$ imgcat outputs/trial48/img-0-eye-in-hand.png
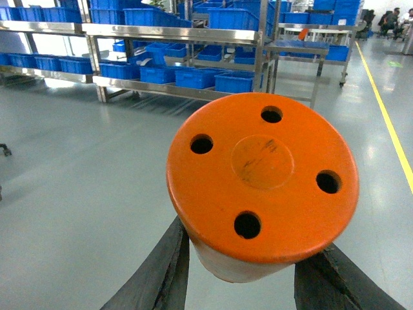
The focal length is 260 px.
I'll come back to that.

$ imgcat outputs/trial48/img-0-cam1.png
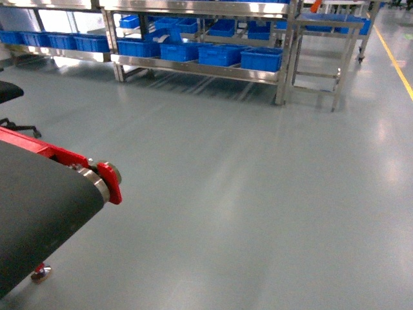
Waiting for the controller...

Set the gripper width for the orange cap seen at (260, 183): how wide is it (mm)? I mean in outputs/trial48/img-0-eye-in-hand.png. 48 mm.
